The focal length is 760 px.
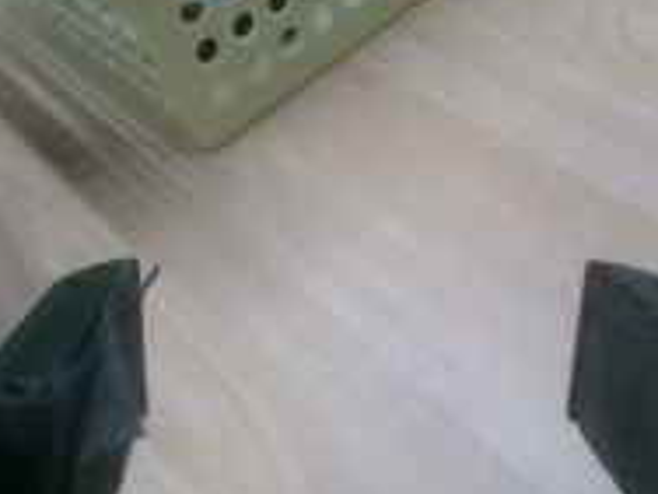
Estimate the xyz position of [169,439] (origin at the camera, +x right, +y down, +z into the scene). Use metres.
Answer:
(-0.042, 0.051, 0.199)

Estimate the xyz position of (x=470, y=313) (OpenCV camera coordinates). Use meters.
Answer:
(0.037, 0.018, 0.204)

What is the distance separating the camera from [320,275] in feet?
0.73

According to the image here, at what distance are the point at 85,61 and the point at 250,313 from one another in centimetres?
16.8

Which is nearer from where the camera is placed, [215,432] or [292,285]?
[215,432]

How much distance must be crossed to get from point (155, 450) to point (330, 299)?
63mm

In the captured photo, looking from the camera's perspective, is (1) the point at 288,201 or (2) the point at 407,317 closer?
(2) the point at 407,317

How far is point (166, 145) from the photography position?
27.8 centimetres

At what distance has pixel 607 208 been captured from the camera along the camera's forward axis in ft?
0.71

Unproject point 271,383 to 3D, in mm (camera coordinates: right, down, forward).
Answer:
(-16, 37, 203)

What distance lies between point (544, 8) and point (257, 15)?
106mm

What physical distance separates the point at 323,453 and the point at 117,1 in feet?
0.47

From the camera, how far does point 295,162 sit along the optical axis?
25.6cm

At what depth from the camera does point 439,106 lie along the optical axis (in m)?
0.26

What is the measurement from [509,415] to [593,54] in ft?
0.44

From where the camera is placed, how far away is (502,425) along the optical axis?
0.18m

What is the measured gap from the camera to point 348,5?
0.893 feet

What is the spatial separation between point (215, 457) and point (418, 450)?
0.05 meters

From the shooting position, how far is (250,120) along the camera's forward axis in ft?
0.89

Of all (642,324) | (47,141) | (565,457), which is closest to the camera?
(642,324)

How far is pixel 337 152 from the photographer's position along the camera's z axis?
254mm

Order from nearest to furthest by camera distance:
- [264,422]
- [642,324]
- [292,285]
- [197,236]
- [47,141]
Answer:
[642,324]
[264,422]
[292,285]
[197,236]
[47,141]
